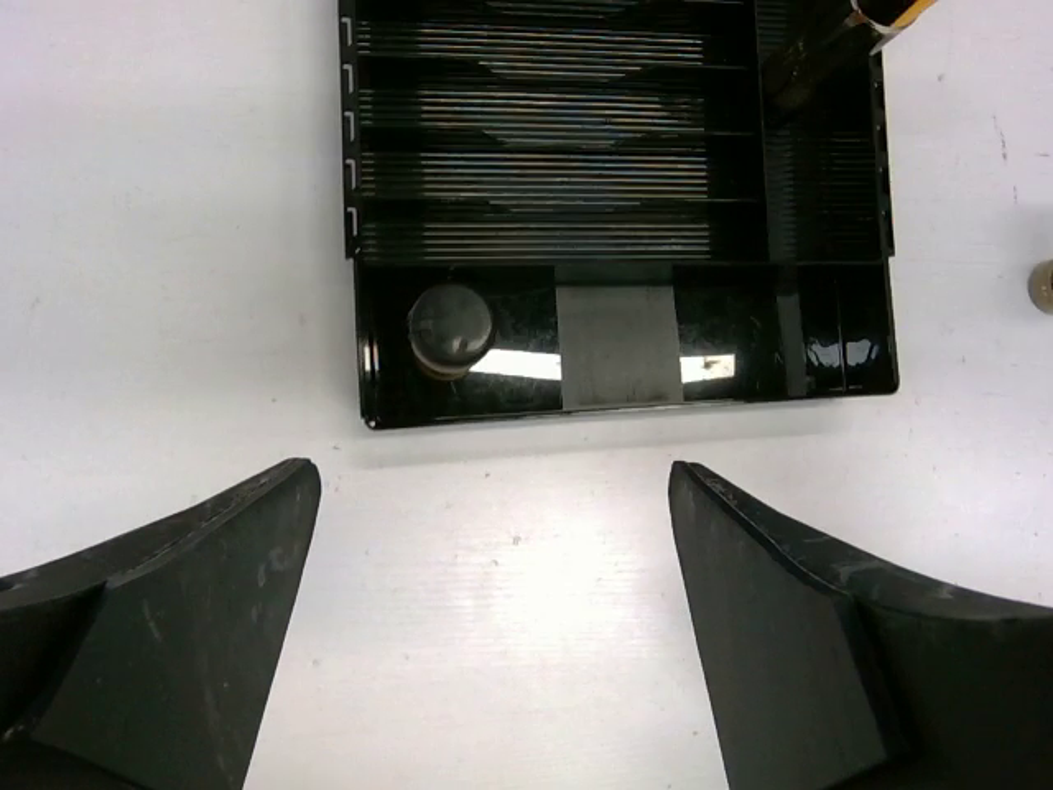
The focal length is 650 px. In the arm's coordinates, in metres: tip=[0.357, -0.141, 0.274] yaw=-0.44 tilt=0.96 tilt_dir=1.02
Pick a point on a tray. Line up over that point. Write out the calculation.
Tray: pixel (543, 165)
Where the gripper would land: (443, 455)
Gap right in the picture ≈ 0.059 m
Gap up in the picture ≈ 0.182 m
Picture right, in the arm's axes = (cos(yaw), sin(yaw)) = (cos(-0.44), sin(-0.44)) = (0.905, -0.426)
Picture up, in the arm's axes = (-sin(yaw), cos(yaw)) = (0.426, 0.905)
Move = gap right * picture right + gap up * picture up = 0.059 * (0.905, -0.426) + 0.182 * (0.426, 0.905) = (0.131, 0.140) m
Target = tip + move = (0.357, -0.141) + (0.131, 0.140) = (0.488, -0.001) m
Length of the move = sqrt(0.131^2 + 0.140^2) = 0.192 m
Lined up before the move (within 0.02 m)? 0.192 >= 0.02, so no
